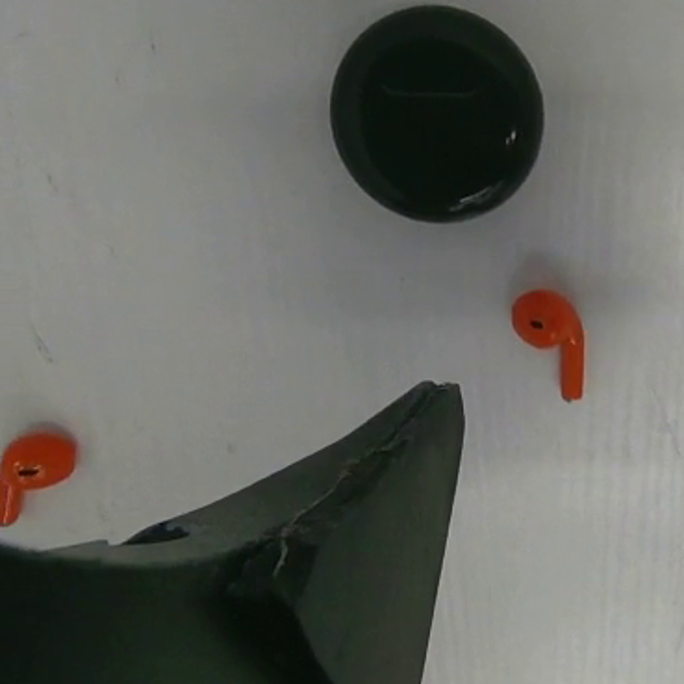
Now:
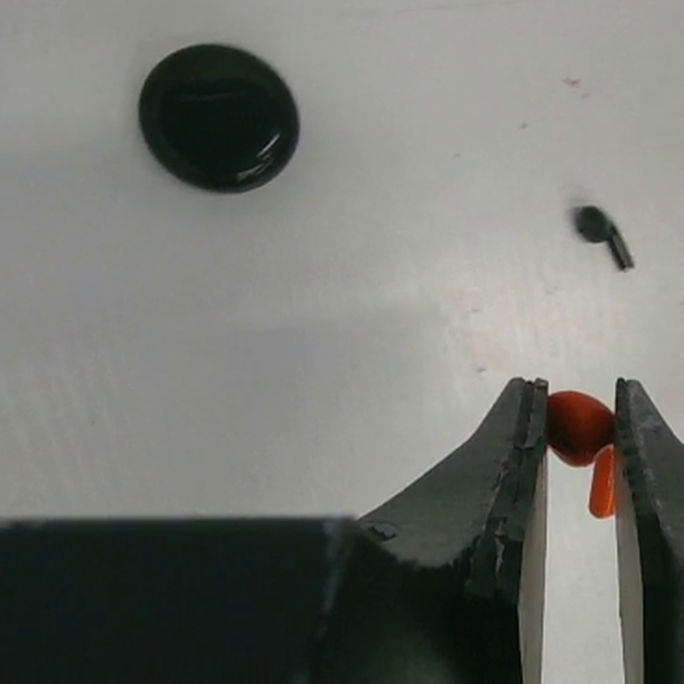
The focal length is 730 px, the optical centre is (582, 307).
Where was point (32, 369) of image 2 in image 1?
[176, 378]
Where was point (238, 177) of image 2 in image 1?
[454, 205]
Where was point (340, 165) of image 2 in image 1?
[586, 198]
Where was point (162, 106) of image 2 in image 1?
[364, 95]
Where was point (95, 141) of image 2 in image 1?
[282, 113]
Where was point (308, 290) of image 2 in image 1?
[507, 354]
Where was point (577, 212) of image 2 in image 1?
out of view
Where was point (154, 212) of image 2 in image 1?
[338, 218]
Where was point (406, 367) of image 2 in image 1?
[606, 474]
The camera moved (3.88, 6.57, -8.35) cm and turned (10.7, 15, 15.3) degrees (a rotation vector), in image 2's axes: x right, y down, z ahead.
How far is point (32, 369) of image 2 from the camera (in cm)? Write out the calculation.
In image 1: (176, 378)
Lens distortion: too large to triangulate
Depth ~ 23.5 cm
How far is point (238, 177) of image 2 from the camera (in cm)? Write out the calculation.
In image 1: (454, 205)
Lens distortion: small
Without the rotation = (454, 205) rotated by (-10.7, -15, -15.3) degrees = (239, 406)
Disparity in y = 406 - 177 = 229 px
Pixels from centre = 406 - 307 = 99 px
Depth = (focal length * move down - pixels from centre * move ahead) / disparity = (730 * 6.57 - 99 * (-8.35)) / 229 = (4796.1 - (-826.65)) / 229 = 5622.75 / 229 = 24.6 cm
